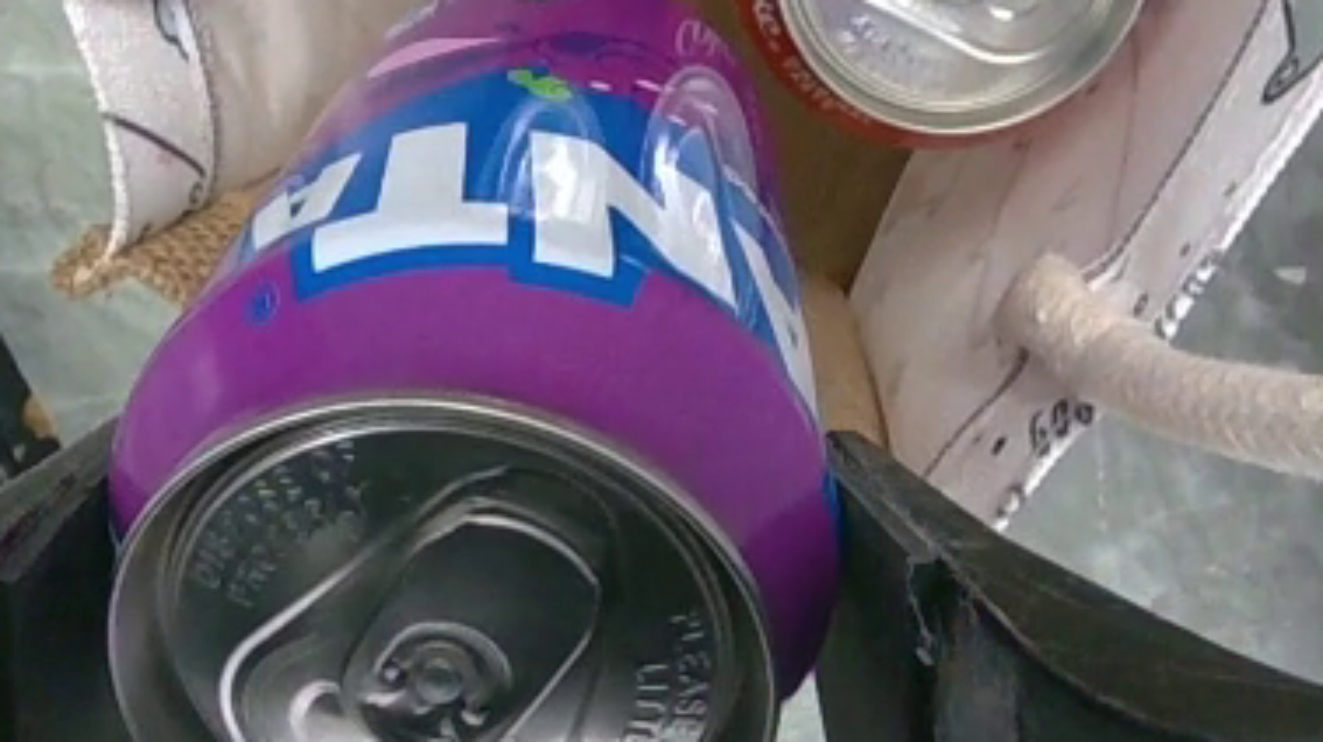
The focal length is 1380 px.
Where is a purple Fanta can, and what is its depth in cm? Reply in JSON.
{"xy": [470, 484], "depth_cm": 10.2}
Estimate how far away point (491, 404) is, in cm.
9.8
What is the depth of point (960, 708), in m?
0.093
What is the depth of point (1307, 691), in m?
0.076
